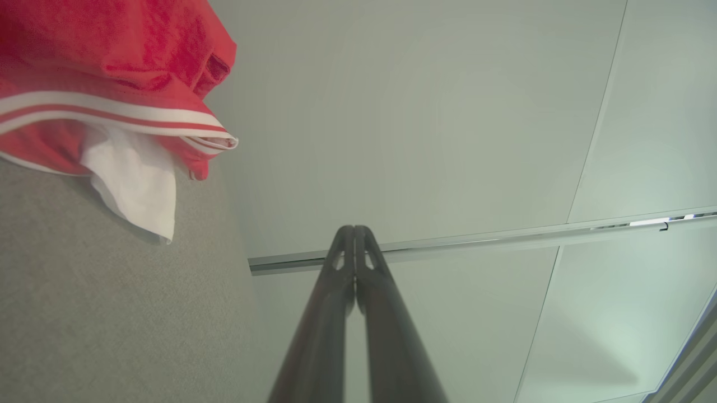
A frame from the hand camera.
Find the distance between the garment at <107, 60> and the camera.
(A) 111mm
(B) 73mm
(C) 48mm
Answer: A
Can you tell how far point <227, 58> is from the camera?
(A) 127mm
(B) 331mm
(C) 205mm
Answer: C
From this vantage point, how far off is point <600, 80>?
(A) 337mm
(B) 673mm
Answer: B
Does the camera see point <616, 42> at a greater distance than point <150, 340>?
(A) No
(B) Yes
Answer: B
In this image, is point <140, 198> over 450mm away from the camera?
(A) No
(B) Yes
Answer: A
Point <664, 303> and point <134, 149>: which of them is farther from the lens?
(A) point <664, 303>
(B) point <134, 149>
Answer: A
